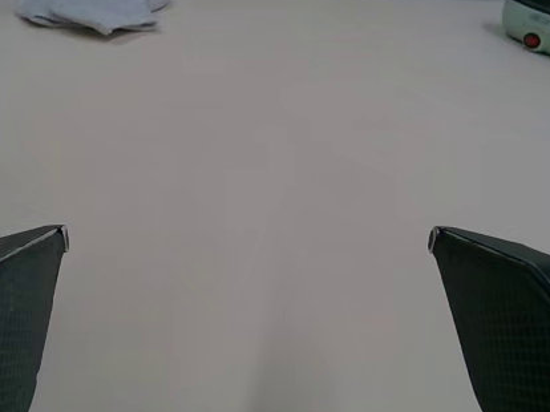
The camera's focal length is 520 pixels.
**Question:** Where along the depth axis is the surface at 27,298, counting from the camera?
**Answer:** Roughly 0.078 m.

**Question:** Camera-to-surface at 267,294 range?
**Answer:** Roughly 0.189 m.

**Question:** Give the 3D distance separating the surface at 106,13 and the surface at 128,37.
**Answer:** Roughly 0.039 m.

